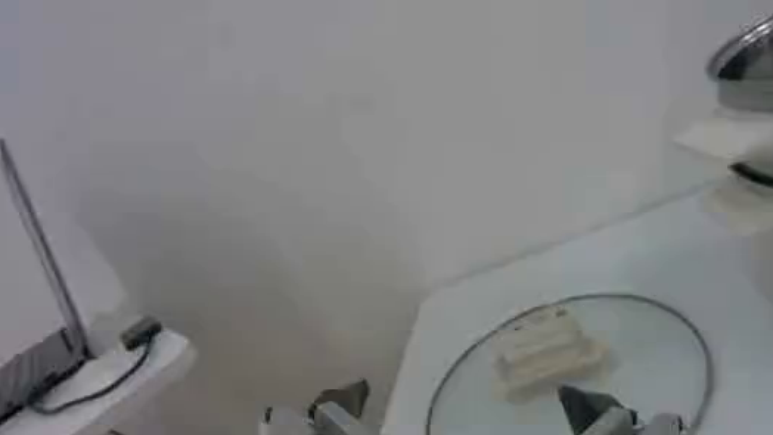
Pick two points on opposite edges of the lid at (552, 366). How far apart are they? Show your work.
Actual size ~ 28.0 cm
Edge pixels: (453, 366), (710, 366)
Size in pixels = 710 - 453 = 257 px
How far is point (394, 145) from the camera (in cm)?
71.3
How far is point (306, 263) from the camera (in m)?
0.834
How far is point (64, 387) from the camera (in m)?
0.526
